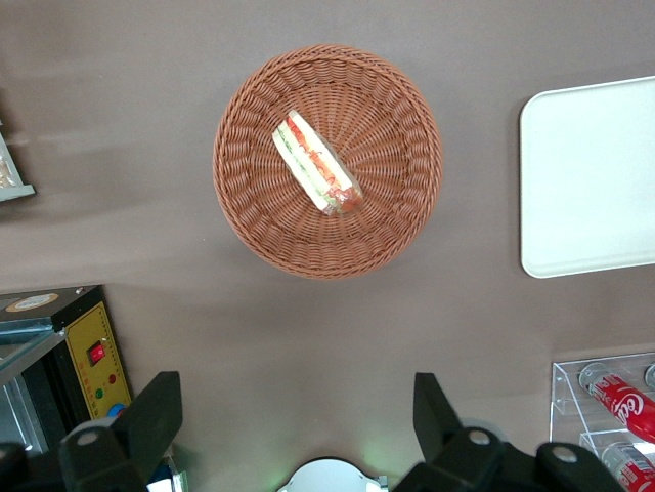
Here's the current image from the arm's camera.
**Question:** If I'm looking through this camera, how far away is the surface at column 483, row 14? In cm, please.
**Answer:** About 50.6 cm from the camera.

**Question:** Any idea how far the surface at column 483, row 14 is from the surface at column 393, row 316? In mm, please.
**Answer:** Best guess: 431 mm.

